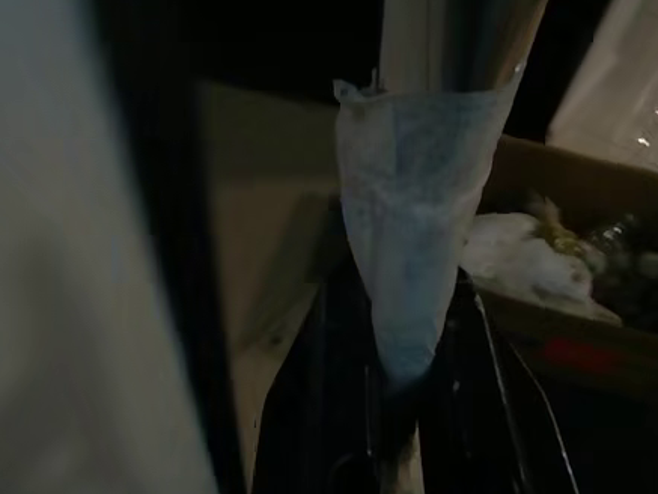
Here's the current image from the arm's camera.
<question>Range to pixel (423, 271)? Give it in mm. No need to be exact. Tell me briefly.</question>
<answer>Pixel (423, 271) has a depth from the camera of 68 mm.</answer>
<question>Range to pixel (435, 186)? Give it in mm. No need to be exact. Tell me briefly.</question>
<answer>Pixel (435, 186) has a depth from the camera of 63 mm.</answer>
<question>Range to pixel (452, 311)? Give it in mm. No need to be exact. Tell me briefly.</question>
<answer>Pixel (452, 311) has a depth from the camera of 78 mm.</answer>
